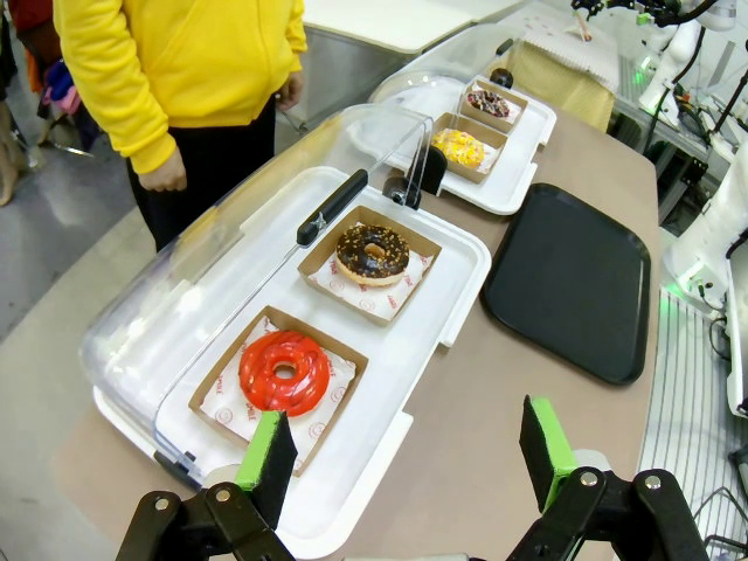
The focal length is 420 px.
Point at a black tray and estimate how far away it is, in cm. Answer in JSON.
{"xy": [567, 283], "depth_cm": 59.0}
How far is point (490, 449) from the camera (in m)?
0.426
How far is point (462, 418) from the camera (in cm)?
44.4
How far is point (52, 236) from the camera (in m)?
1.621
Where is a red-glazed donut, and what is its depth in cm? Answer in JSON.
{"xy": [295, 394], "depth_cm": 39.2}
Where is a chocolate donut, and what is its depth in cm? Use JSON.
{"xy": [372, 254], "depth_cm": 52.3}
